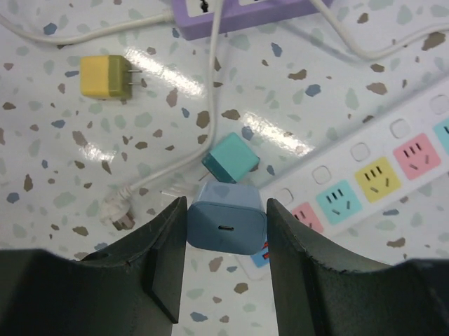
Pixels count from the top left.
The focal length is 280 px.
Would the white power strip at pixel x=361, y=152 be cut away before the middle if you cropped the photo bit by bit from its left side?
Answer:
no
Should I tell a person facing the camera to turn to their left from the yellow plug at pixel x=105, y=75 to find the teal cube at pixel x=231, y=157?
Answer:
yes
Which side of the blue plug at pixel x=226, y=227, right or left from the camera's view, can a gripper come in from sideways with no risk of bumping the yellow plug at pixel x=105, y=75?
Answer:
right
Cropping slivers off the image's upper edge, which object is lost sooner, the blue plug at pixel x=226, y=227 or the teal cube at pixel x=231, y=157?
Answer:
the teal cube
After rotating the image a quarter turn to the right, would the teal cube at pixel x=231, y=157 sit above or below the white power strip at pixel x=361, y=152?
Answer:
above
